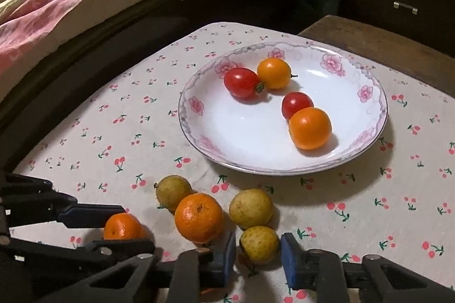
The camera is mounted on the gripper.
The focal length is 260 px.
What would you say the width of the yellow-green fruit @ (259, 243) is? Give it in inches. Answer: Probably around 0.9 in.
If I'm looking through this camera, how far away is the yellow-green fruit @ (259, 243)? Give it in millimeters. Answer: Its depth is about 151 mm.
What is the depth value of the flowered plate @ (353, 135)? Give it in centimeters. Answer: I'd say 21.0 cm.
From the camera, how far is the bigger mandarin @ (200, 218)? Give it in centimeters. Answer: I'd estimate 16.7 cm.
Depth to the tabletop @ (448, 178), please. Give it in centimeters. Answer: I'd estimate 18.9 cm.
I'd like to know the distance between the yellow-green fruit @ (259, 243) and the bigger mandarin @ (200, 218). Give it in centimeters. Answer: Around 4.3 cm.
